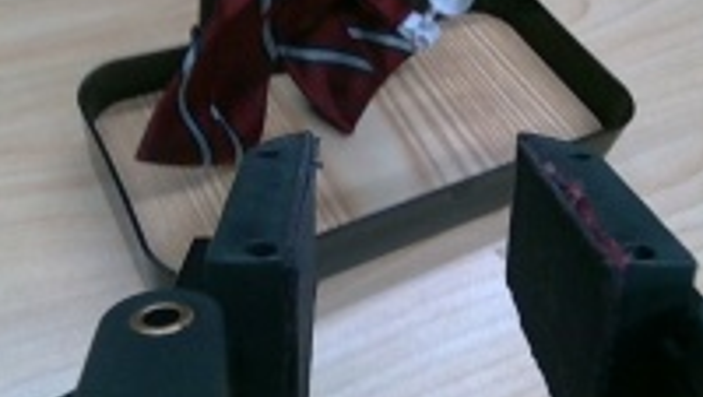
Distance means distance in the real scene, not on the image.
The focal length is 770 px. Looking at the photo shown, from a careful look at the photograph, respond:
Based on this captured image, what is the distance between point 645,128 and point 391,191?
131mm

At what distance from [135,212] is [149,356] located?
0.179 meters

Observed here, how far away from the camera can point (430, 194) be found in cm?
25.6

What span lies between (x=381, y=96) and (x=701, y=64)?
0.569 feet

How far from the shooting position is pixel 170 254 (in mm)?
252

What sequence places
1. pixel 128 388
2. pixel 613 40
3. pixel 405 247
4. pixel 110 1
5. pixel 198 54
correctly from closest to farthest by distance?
1. pixel 128 388
2. pixel 198 54
3. pixel 405 247
4. pixel 110 1
5. pixel 613 40

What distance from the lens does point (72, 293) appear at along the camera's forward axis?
0.813ft

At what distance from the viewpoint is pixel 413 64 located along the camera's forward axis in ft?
1.067

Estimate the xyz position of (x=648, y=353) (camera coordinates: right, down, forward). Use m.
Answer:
(0.029, 0.015, 0.076)

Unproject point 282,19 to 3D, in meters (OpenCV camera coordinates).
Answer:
(-0.023, -0.060, 0.251)

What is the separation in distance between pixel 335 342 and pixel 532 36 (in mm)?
173

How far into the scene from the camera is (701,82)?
0.364 metres

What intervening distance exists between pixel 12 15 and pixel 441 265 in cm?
20.8

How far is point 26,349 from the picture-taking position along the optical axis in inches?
9.23

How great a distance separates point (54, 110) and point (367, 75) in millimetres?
122

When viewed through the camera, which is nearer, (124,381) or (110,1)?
(124,381)

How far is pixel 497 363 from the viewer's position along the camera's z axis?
258 millimetres

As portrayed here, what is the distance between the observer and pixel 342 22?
0.288 meters

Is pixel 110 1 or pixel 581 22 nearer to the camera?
pixel 110 1

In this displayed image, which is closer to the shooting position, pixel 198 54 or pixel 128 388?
pixel 128 388

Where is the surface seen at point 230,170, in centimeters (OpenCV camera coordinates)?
(-4.4, -1.0, 27.6)

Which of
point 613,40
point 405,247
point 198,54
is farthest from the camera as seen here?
point 613,40

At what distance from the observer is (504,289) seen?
276 mm
